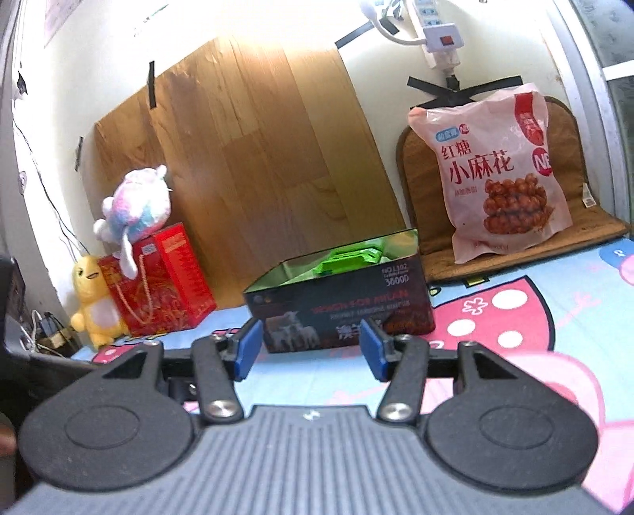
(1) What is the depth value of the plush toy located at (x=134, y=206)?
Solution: 45.9 cm
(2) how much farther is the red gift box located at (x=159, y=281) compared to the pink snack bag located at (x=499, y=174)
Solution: 18.5 cm
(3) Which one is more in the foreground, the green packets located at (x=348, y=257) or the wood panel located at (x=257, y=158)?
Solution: the green packets
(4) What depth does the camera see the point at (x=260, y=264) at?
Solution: 57.5 cm
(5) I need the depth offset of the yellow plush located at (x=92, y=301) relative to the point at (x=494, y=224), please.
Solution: 18.1 cm
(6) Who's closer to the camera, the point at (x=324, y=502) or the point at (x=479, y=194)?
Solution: the point at (x=324, y=502)
